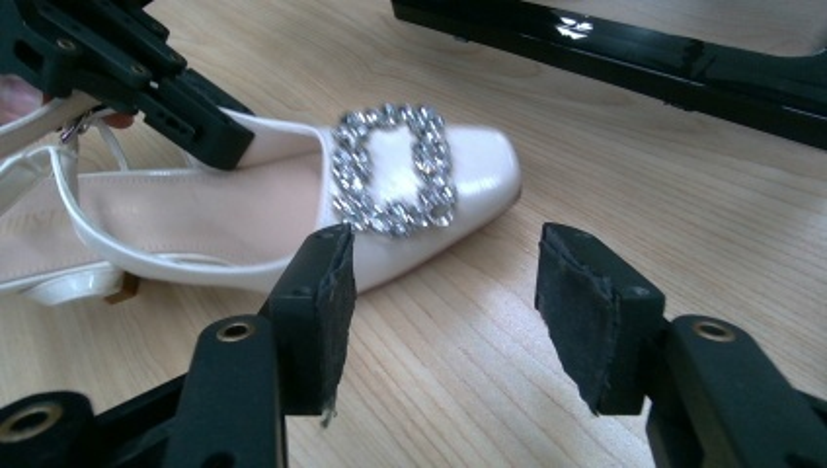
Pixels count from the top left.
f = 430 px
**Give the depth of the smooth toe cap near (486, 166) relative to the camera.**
Roughly 15.8 centimetres.

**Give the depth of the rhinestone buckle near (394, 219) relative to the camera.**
Roughly 14.6 centimetres.

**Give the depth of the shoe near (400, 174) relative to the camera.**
Roughly 15.5 centimetres.

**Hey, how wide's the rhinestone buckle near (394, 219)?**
Something like 4.2 centimetres.

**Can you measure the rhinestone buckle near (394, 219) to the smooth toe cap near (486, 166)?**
I'd say 4.1 centimetres.

